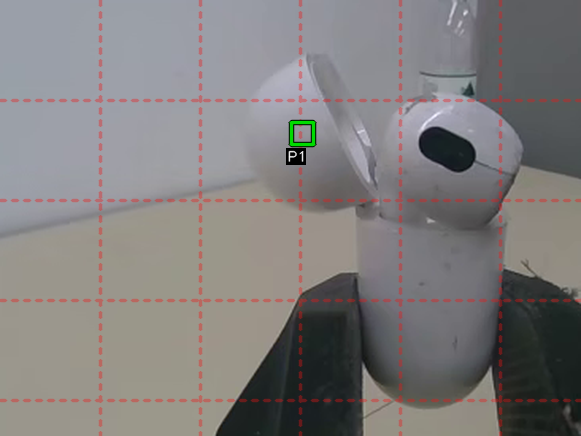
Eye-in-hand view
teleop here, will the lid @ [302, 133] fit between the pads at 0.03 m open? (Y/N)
Y
